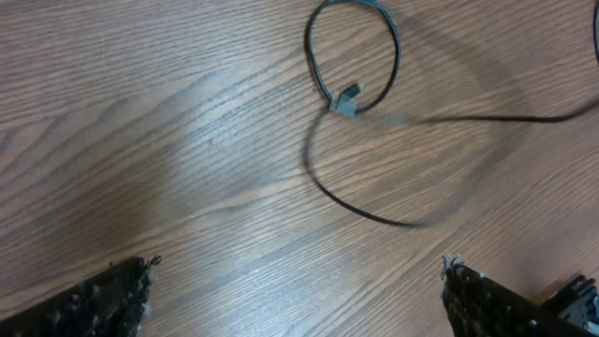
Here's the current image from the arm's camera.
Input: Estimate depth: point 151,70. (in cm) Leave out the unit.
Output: 27.0
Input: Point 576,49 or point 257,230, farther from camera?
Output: point 576,49
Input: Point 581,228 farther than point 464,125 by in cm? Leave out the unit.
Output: 10.9
